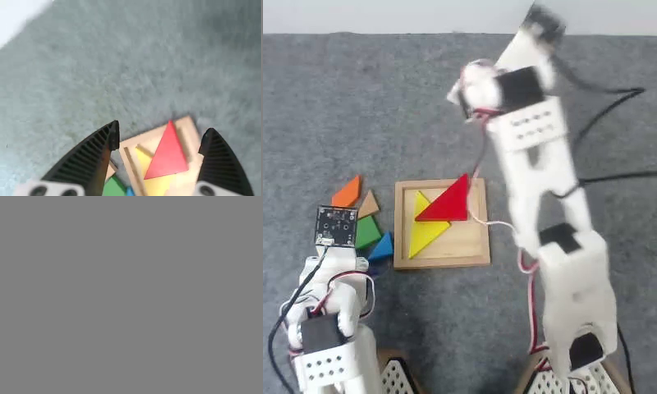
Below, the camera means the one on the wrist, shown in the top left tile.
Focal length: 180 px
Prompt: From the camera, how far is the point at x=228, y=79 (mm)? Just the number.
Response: 234

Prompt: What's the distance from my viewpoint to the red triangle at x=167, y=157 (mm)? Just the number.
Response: 275

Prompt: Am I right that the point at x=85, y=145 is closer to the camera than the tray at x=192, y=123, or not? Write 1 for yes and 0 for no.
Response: 1

